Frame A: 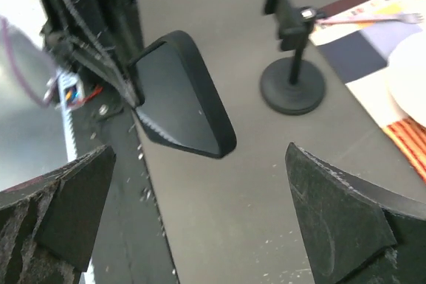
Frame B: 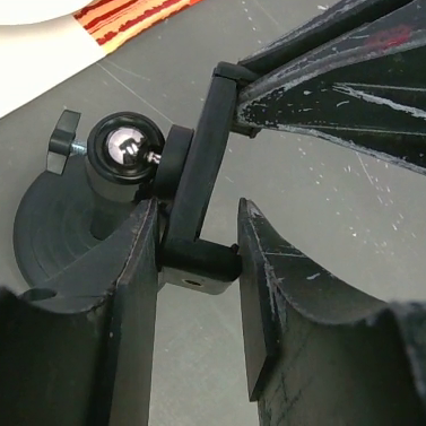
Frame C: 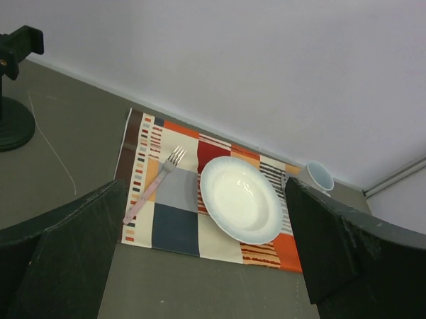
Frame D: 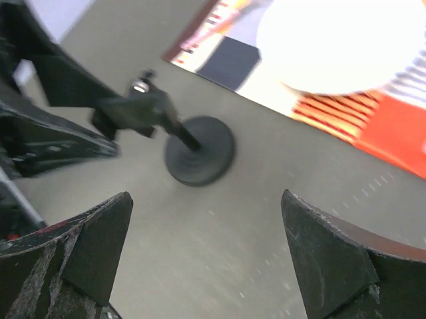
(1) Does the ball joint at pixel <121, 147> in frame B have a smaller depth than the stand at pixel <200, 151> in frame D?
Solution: Yes.
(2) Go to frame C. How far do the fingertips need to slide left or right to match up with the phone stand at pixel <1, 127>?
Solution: Left by 33 cm.
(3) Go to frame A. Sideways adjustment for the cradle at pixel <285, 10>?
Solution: Right by 10 cm.
